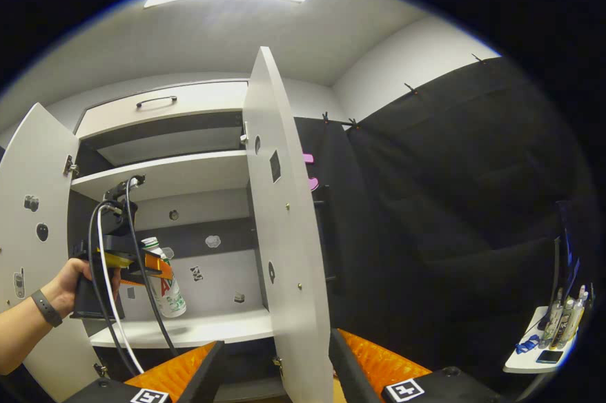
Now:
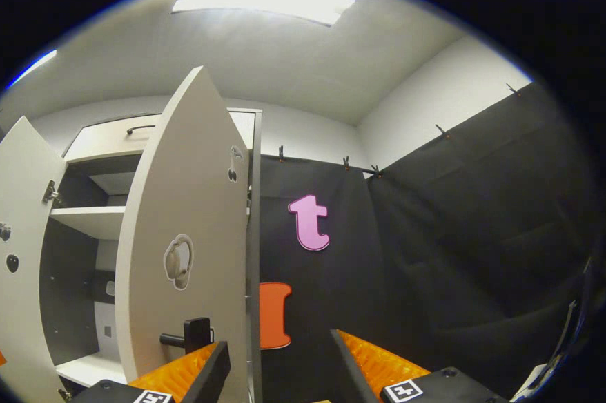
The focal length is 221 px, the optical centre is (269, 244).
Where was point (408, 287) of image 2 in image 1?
[395, 222]
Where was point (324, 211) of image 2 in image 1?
[310, 158]
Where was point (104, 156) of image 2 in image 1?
[115, 128]
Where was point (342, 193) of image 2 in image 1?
[325, 142]
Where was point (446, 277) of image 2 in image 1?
[427, 210]
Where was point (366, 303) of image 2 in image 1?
[359, 238]
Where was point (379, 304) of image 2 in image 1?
[371, 239]
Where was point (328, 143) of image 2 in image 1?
[308, 102]
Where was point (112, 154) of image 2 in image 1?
[123, 125]
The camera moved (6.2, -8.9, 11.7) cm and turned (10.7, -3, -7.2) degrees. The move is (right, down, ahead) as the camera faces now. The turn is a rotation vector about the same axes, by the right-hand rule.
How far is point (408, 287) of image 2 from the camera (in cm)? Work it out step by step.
In image 1: (395, 222)
Lens distortion: too large to triangulate
Depth ≈ 87.7 cm
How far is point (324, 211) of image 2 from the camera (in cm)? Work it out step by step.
In image 1: (310, 158)
Lens distortion: too large to triangulate
Depth ≈ 104.6 cm
